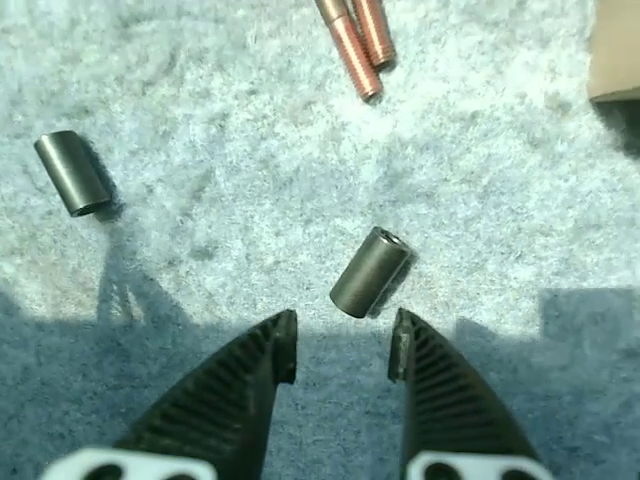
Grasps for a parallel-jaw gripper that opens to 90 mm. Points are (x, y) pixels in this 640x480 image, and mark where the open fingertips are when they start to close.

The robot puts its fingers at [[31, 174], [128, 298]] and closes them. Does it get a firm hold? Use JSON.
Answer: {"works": false, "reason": "misses"}

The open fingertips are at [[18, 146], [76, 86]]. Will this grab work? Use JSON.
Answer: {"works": false, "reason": "slips"}

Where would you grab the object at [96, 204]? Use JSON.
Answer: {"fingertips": [[52, 189], [113, 153]]}

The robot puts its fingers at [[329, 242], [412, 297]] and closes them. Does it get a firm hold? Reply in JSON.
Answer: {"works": true}

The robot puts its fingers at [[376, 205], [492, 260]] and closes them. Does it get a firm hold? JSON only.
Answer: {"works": false, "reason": "slips"}

